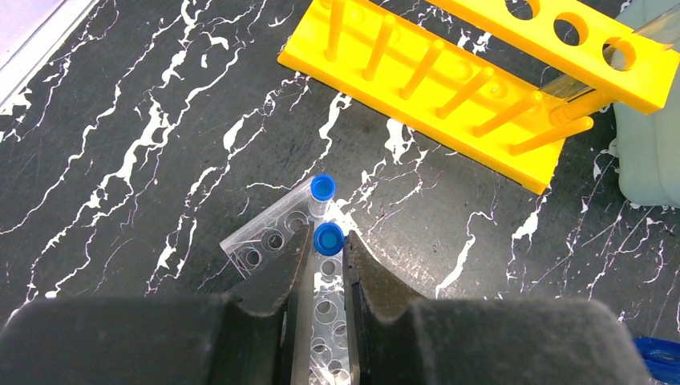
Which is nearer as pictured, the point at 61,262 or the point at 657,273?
the point at 61,262

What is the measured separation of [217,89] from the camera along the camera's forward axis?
10.55 inches

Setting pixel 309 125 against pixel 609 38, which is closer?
pixel 609 38

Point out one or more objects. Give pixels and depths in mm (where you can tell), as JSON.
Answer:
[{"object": "clear blue-capped tube", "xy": [329, 237]}, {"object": "clear holed rack", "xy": [265, 239]}, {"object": "yellow holed tube rack", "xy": [481, 80], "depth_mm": 207}]

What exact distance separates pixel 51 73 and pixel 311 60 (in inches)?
7.73

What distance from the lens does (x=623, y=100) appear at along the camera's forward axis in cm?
20.2

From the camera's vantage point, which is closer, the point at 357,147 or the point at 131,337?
the point at 131,337

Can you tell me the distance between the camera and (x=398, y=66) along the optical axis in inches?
10.62

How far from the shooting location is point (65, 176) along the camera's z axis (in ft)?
0.814

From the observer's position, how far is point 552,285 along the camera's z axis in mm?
268

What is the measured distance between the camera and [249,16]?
28.0 cm

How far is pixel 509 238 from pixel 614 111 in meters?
0.148

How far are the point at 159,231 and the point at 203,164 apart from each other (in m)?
0.057

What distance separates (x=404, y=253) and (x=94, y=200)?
230 mm

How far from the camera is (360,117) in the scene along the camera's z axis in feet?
0.902

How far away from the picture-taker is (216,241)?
0.251m

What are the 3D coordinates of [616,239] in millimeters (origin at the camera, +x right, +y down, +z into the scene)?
(230, 35, 278)

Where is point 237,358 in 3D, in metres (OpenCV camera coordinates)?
(-0.012, 0.020, 0.042)
